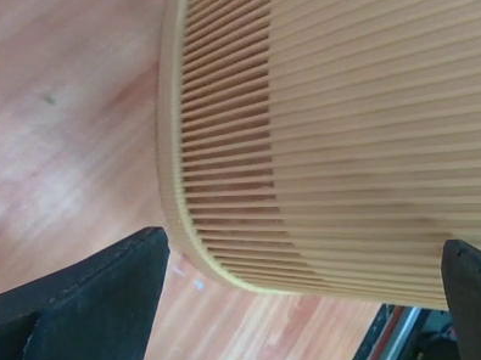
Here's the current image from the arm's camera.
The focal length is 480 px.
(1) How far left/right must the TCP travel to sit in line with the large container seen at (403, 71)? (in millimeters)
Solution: right by 32
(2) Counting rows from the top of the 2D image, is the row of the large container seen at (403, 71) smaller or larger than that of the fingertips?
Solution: smaller
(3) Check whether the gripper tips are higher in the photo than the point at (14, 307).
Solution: yes
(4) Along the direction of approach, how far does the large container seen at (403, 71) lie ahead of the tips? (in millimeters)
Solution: 47
